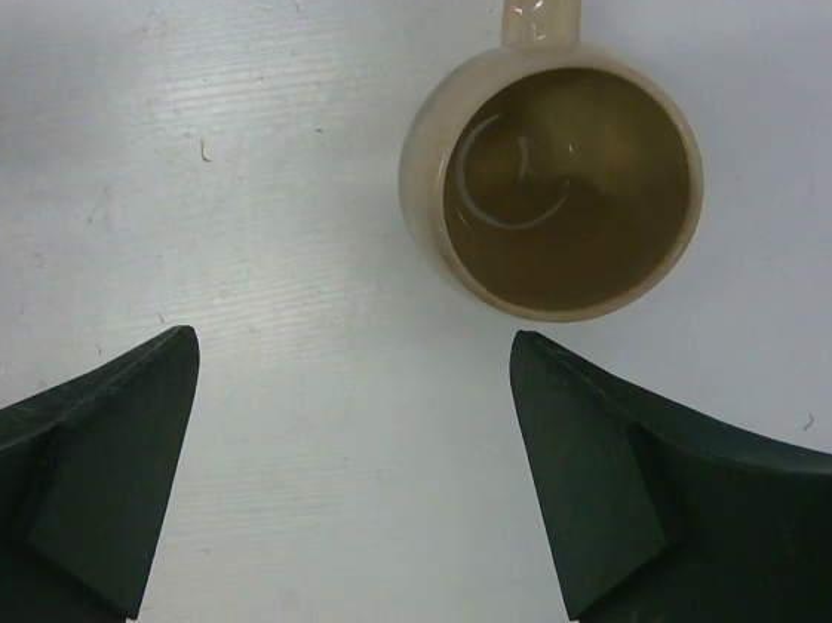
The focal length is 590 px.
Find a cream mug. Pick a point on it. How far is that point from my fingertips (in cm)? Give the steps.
Where the fingertips would meet: pixel (353, 338), depth ≈ 14.9 cm
Cream mug: pixel (550, 181), depth ≈ 25.9 cm
Forward = object depth - fingertip depth = 25.9 - 14.9 = 11.0 cm
Right of the fingertips ≈ 8.6 cm
Down from the fingertips ≈ -5.6 cm
Distance = sqrt(forward^2 + right^2 + down^2) = sqrt(11.0^2 + 8.6^2 + (-5.6)^2) = 15.0 cm
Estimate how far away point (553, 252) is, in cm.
24.6
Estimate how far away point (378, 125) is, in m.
0.264
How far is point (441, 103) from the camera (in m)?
0.194
